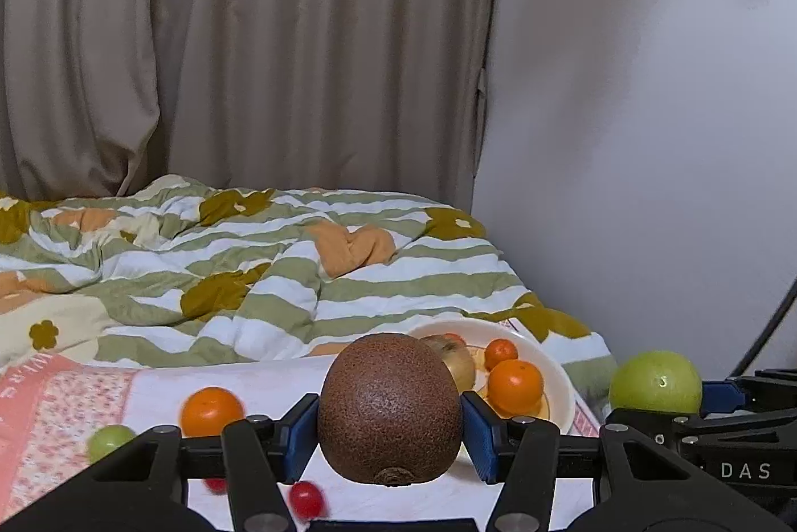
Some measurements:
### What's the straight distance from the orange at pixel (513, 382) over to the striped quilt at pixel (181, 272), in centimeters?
The distance is about 75.5 cm.

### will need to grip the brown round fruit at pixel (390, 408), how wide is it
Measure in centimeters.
Probably around 4.7 cm.

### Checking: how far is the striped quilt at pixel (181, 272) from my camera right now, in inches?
Its depth is about 33.6 in.

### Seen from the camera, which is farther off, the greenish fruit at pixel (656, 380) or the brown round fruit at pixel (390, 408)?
The greenish fruit.

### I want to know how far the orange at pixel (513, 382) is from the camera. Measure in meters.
0.393 m from the camera.

